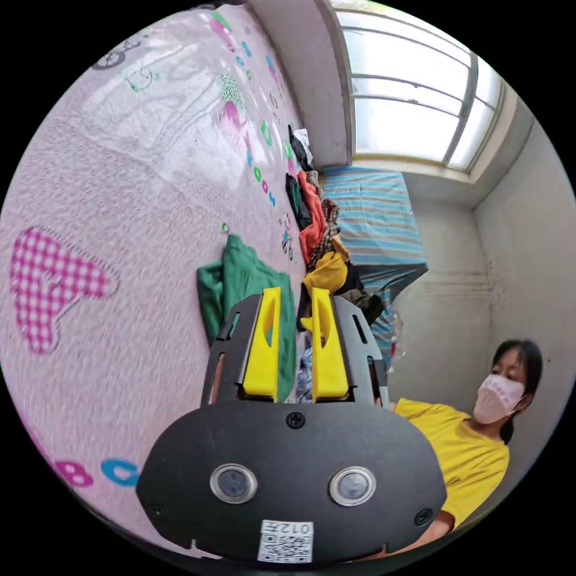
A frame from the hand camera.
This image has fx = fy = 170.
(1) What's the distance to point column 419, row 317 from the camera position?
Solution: 60.5 inches.
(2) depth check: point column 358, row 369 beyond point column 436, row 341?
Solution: No.
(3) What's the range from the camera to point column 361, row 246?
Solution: 47.0 inches.
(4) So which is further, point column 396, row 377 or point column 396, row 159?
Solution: Point column 396, row 377.
